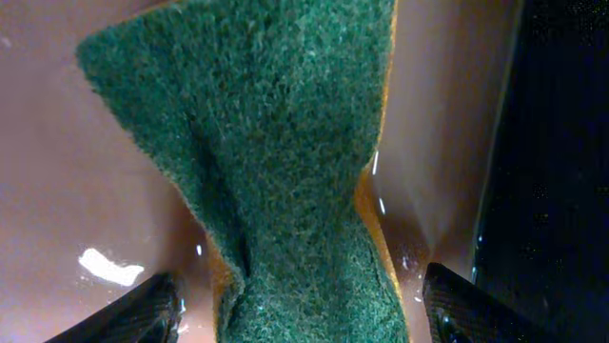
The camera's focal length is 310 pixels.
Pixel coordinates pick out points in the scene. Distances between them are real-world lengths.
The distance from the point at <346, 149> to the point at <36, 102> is 7 centimeters.
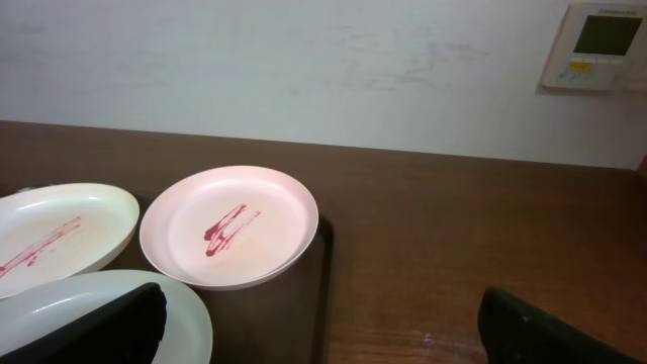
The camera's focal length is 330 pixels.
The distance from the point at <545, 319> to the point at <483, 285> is 30 centimeters.
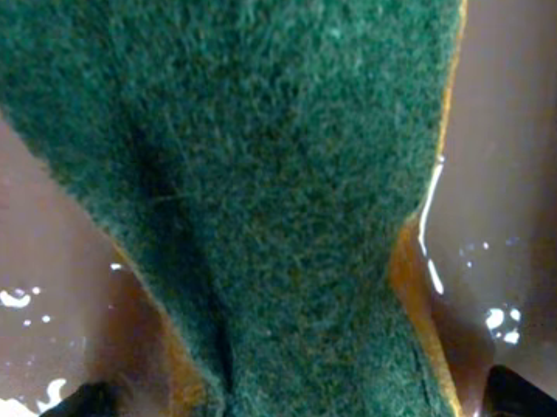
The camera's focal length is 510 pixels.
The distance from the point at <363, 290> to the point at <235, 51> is 4 centimeters.
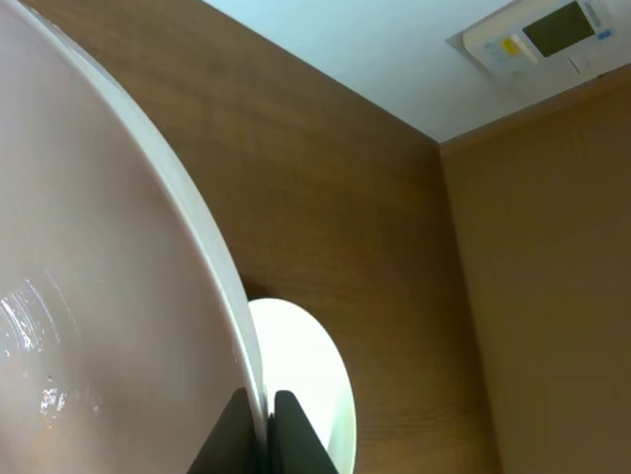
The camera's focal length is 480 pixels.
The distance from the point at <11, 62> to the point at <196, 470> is 10 centimeters.
